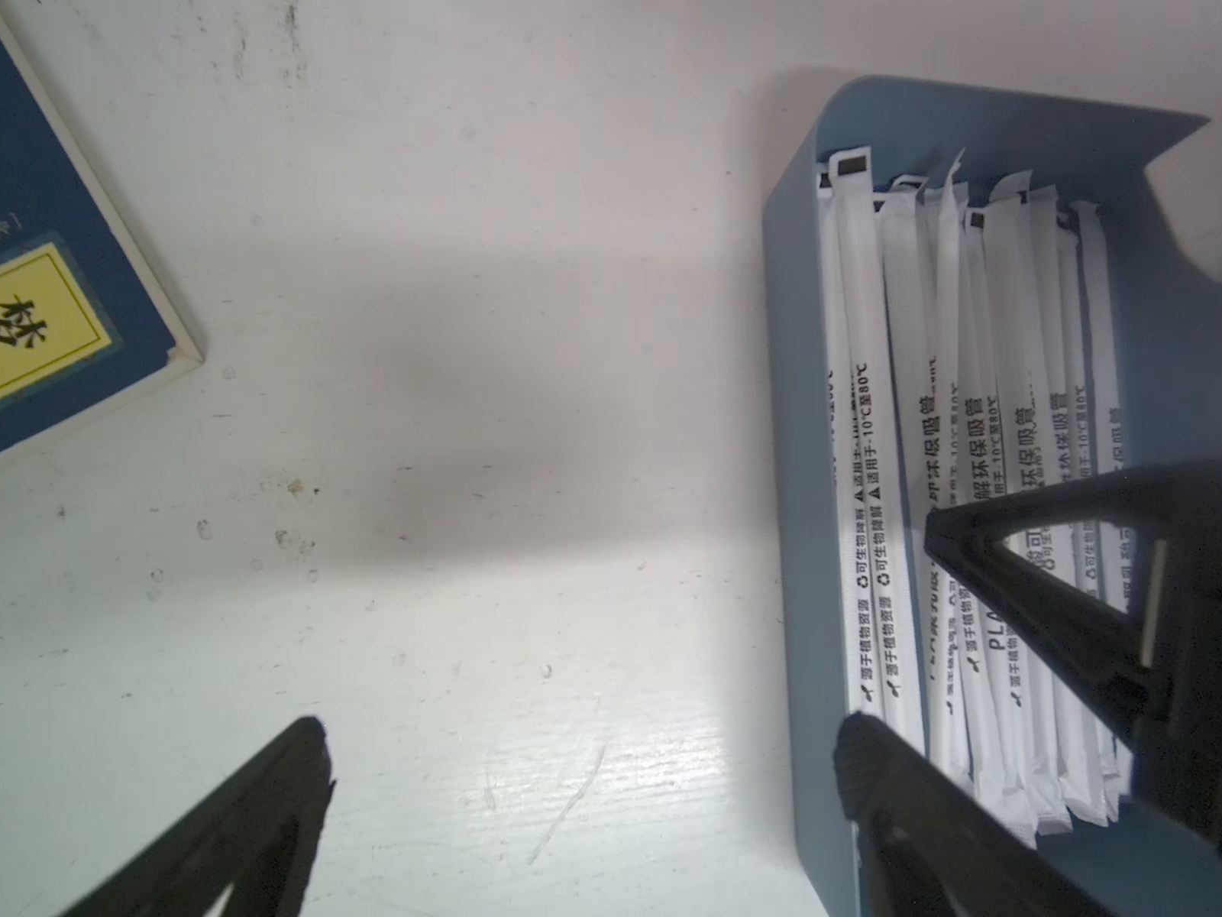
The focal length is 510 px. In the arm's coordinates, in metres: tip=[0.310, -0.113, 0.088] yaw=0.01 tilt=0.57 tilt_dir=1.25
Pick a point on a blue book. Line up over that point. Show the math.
Blue book: pixel (26, 326)
Where the gripper would land: (549, 628)
Error right in the image ~ -0.144 m
Error up in the image ~ 0.086 m
Image right, in the arm's axes = (cos(yaw), sin(yaw)) = (cos(0.01), sin(0.01)) = (1.000, 0.010)
Image up, in the arm's axes = (-sin(yaw), cos(yaw)) = (-0.010, 1.000)
Move = error right * image right + error up * image up = -0.144 * (1.000, 0.010) + 0.086 * (-0.010, 1.000) = (-0.145, 0.085) m
New position = tip + move = (0.310, -0.113) + (-0.145, 0.085) = (0.165, -0.028) m
Distance to move = sqrt((-0.145)**2 + 0.085**2) = 0.168 m
Already lined up (within 0.02 m)? 0.168 >= 0.02, so no
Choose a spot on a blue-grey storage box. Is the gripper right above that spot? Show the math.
Blue-grey storage box: pixel (1177, 409)
Where the gripper would land: (549, 628)
Error right in the image ~ 0.260 m
Error up in the image ~ 0.073 m
Image right, in the arm's axes = (cos(yaw), sin(yaw)) = (cos(0.01), sin(0.01)) = (1.000, 0.010)
Image up, in the arm's axes = (-sin(yaw), cos(yaw)) = (-0.010, 1.000)
Move = error right * image right + error up * image up = 0.260 * (1.000, 0.010) + 0.073 * (-0.010, 1.000) = (0.259, 0.076) m
New position = tip + move = (0.310, -0.113) + (0.259, 0.076) = (0.569, -0.037) m
Distance to move = sqrt(0.259**2 + 0.076**2) = 0.270 m
Lined up (within 0.02 m)? 0.270 >= 0.02, so no
